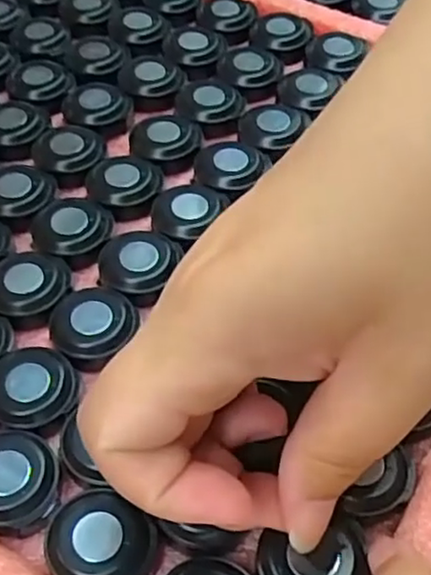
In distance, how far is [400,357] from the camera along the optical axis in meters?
0.139

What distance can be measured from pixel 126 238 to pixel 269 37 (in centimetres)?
14.0

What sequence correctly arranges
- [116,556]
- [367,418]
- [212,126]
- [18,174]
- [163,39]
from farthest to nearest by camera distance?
[163,39]
[212,126]
[18,174]
[116,556]
[367,418]

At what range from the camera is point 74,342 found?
0.221m

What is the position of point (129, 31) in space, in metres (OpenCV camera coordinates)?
(-0.042, -0.123, 0.329)

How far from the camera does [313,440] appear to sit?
155 millimetres

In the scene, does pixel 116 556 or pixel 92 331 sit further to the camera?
pixel 92 331

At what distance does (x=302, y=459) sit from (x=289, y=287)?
0.159 ft

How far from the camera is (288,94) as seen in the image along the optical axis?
0.304 metres

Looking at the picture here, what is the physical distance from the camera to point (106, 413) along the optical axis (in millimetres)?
144

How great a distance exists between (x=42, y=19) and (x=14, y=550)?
0.257 m

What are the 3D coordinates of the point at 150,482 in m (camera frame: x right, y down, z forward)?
(-0.015, 0.044, 0.148)

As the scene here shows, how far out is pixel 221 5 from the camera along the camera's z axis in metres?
0.340

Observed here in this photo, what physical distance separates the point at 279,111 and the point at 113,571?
0.199 m

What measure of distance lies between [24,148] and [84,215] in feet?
0.174

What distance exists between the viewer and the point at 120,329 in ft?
0.734

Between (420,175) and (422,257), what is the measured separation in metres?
0.016

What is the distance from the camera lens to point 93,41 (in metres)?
0.327

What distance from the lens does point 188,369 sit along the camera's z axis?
13.7 cm

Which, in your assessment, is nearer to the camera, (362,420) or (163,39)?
(362,420)

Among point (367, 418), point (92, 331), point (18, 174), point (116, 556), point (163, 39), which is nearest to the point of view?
point (367, 418)

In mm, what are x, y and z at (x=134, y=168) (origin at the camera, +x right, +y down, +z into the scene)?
(-32, -47, 270)

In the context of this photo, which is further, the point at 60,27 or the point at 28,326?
the point at 60,27
